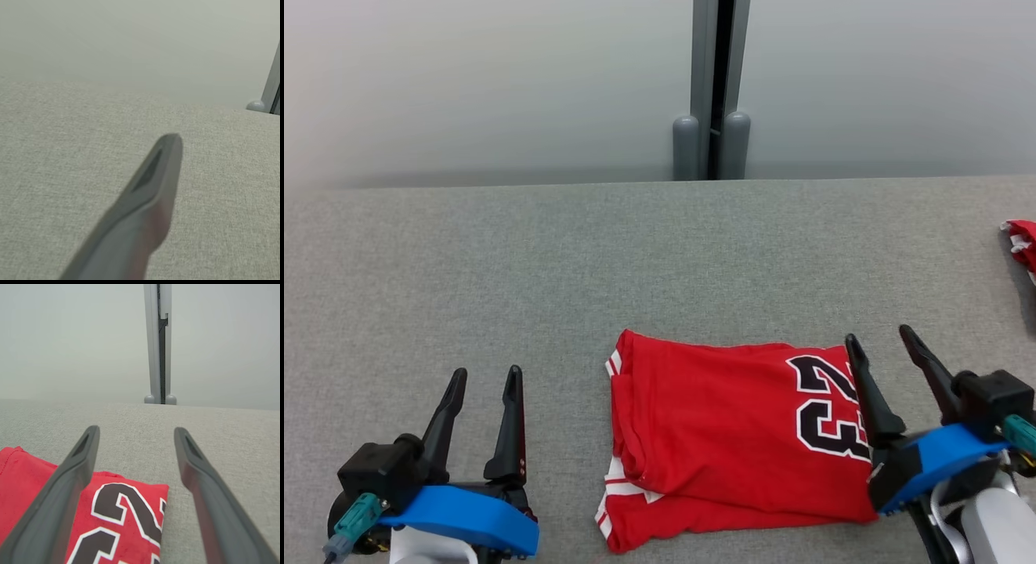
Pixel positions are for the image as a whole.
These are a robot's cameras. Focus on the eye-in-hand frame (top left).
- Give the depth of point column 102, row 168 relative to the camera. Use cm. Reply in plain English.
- From the viewpoint of this photo, point column 102, row 168 is 29.7 cm away.
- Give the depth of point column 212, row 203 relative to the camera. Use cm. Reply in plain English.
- From the viewpoint of this photo, point column 212, row 203 is 26.6 cm away.
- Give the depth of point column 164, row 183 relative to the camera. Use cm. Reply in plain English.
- From the viewpoint of this photo, point column 164, row 183 is 8.9 cm away.
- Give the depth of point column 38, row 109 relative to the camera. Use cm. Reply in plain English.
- From the viewpoint of this photo, point column 38, row 109 is 37.2 cm away.
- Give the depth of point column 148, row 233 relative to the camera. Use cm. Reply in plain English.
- From the viewpoint of this photo, point column 148, row 233 is 8.2 cm away.
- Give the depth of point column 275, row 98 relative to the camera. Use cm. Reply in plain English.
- From the viewpoint of this photo, point column 275, row 98 is 72.3 cm away.
